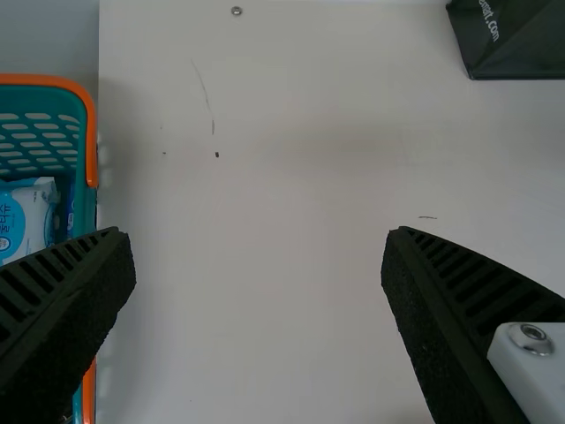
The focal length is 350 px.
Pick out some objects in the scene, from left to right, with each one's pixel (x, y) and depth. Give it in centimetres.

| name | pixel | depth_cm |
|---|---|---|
| white blue plastic package | [26, 205] | 43.7 |
| teal plastic basket | [48, 128] | 39.8 |

